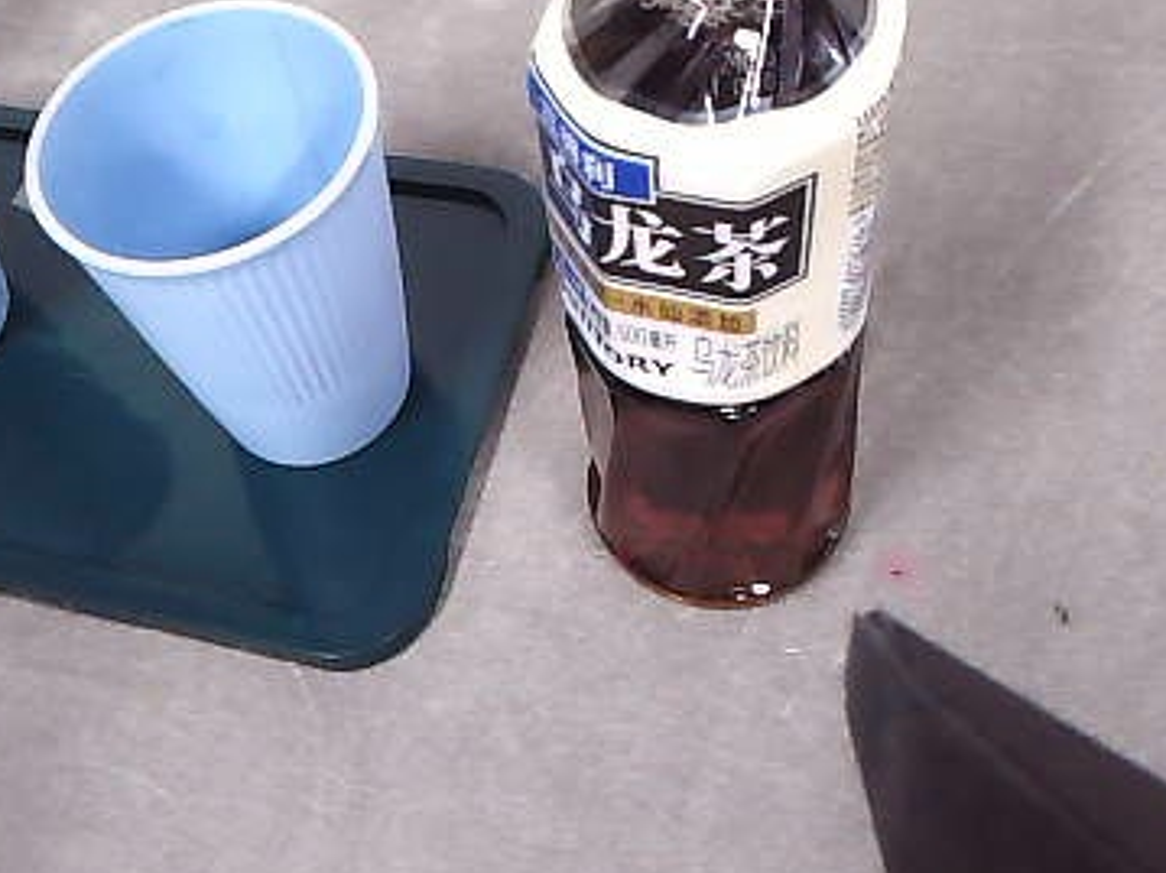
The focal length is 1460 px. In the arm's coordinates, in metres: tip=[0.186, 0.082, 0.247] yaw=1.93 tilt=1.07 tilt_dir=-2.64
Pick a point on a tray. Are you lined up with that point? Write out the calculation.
Tray: at (82, 485)
Going straight down, the gripper lands: below the image
Gap right in the image ≈ -0.142 m
Gap up in the image ≈ 0.166 m
Image right, in the arm's axes = (cos(yaw), sin(yaw)) = (cos(1.93), sin(1.93)) = (-0.352, 0.936)
Image up, in the arm's axes = (-sin(yaw), cos(yaw)) = (-0.936, -0.352)
Move = gap right · image right + gap up · image up = -0.142 · (-0.352, 0.936) + 0.166 · (-0.936, -0.352) = (-0.105, -0.191) m
New position = tip + move = (0.186, 0.082) + (-0.105, -0.191) = (0.081, -0.109) m
Distance to move = √((-0.105)² + (-0.191)²) = 0.218 m
Lined up (within 0.02 m)? 0.218 ≥ 0.02, so no
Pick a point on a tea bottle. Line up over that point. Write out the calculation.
Tea bottle: at (719, 225)
Going straight down, the gripper lands: below the image
Gap right in the image ≈ 0.036 m
Gap up in the image ≈ 0.107 m
Image right, in the arm's axes = (cos(yaw), sin(yaw)) = (cos(1.93), sin(1.93)) = (-0.352, 0.936)
Image up, in the arm's axes = (-sin(yaw), cos(yaw)) = (-0.936, -0.352)
Move = gap right · image right + gap up · image up = 0.036 · (-0.352, 0.936) + 0.107 · (-0.936, -0.352) = (-0.113, -0.004) m
New position = tip + move = (0.186, 0.082) + (-0.113, -0.004) = (0.073, 0.078) m
Distance to move = √((-0.113)² + (-0.004)²) = 0.113 m
Already lined up (within 0.02 m)? 0.113 ≥ 0.02, so no
